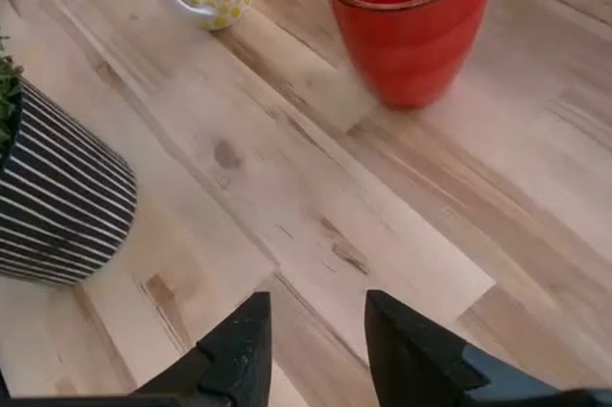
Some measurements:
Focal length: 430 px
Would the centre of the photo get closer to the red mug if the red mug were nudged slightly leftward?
yes
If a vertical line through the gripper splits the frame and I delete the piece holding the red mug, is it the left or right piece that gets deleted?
right
